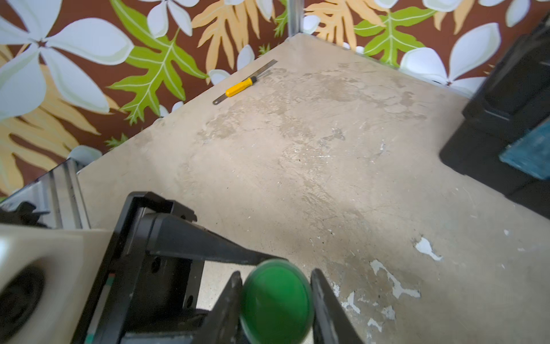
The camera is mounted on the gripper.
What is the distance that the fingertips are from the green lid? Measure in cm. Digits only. 1.2
